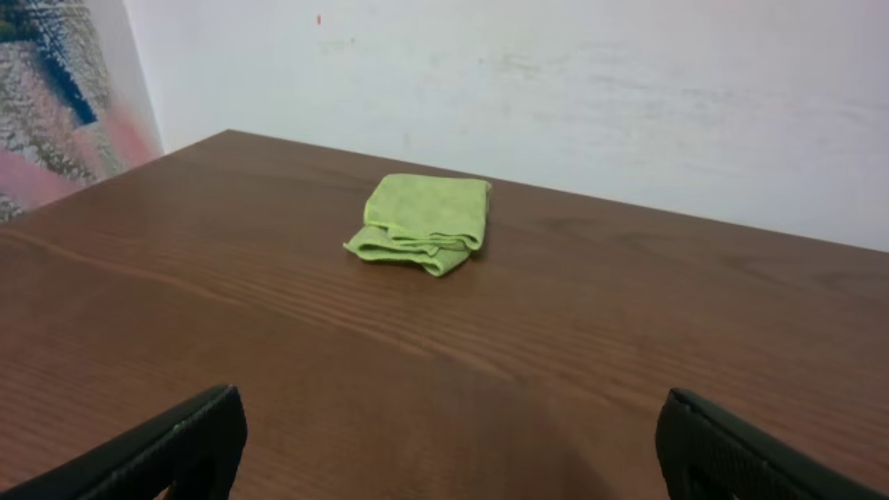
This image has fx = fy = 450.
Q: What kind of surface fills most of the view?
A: It is a brown surface with a wood-grain look.
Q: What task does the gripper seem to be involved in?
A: Folding or picking up a green cloth
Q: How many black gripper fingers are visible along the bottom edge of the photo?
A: Two black gripper fingers are visible.
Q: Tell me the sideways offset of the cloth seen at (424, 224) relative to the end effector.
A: left 0.9 inches
